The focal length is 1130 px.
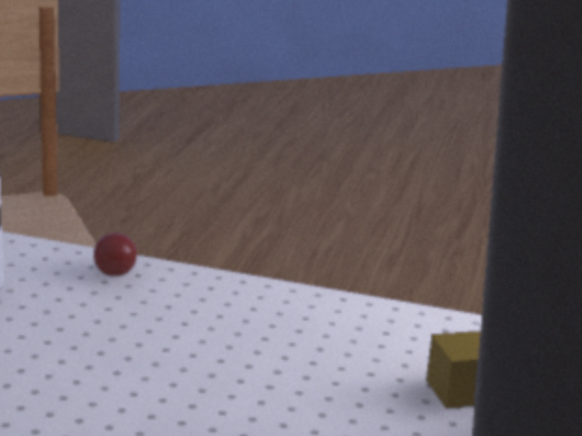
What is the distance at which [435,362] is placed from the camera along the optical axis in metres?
0.870

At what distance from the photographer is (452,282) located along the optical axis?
115.28 inches

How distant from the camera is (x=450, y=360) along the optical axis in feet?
2.762

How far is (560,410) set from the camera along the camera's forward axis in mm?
493

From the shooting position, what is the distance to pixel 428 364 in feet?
2.903

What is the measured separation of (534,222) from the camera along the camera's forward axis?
18.56 inches

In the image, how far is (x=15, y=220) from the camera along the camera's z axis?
1995mm

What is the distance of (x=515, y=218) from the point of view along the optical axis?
48.0 centimetres

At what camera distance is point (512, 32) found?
46.5cm
